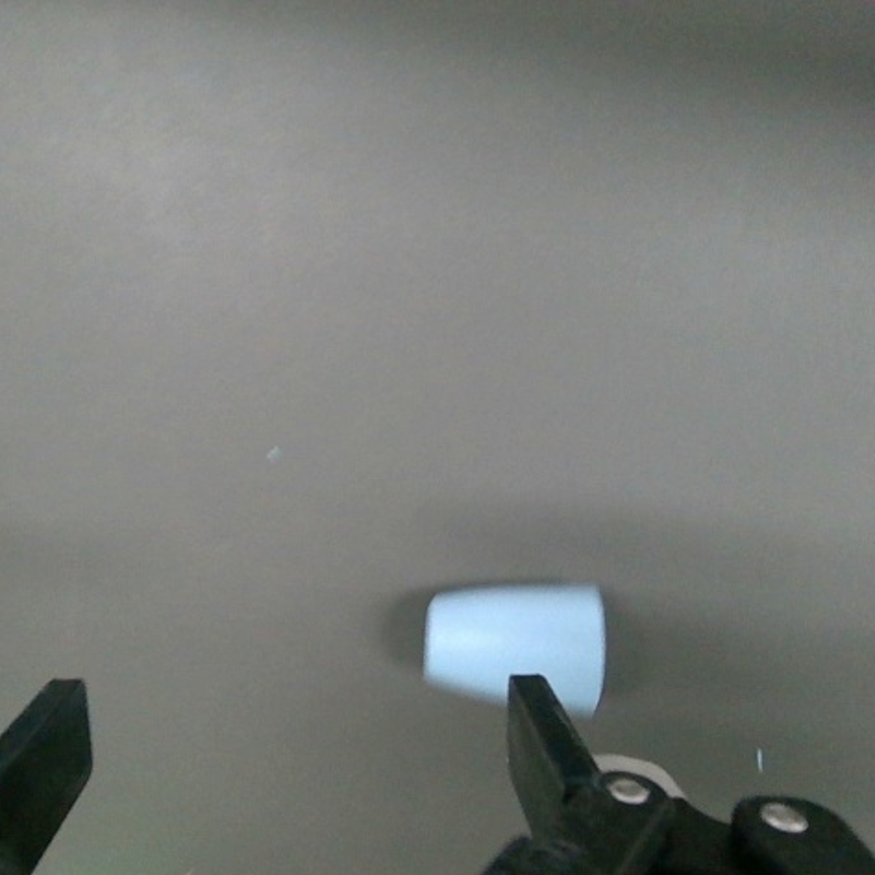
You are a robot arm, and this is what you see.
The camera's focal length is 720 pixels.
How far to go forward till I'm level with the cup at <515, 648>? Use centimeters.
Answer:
It's 28.4 centimeters.
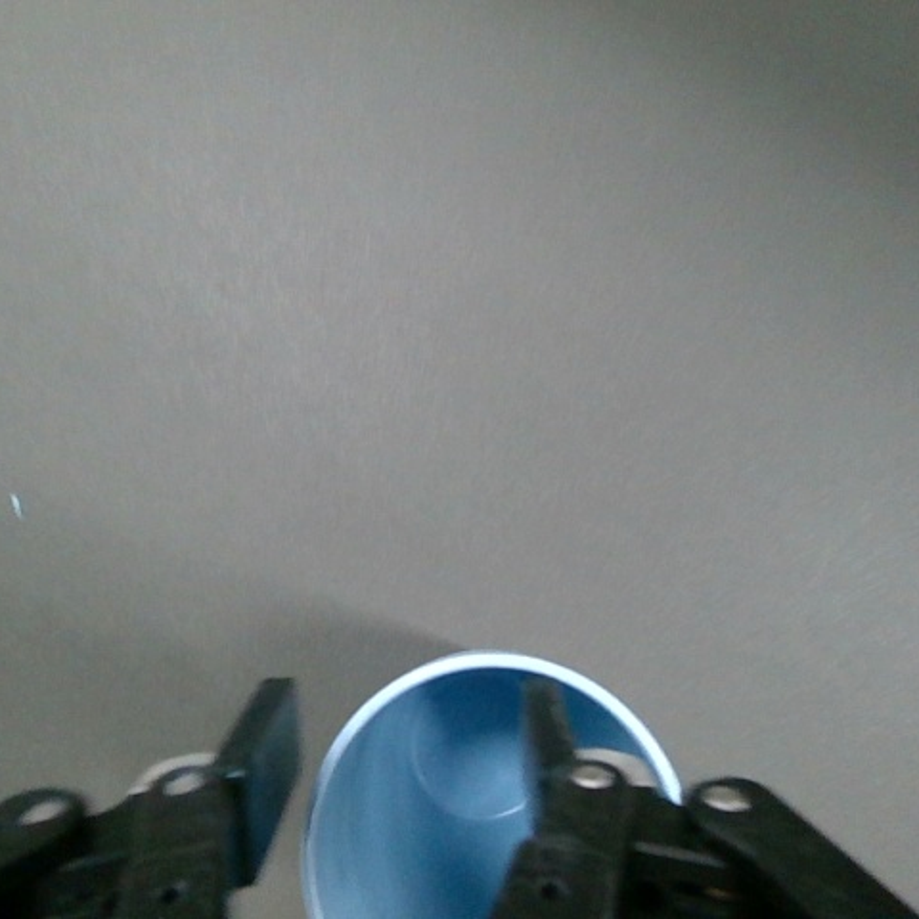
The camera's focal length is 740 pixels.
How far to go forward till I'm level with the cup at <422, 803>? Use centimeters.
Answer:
It's 5.3 centimeters.
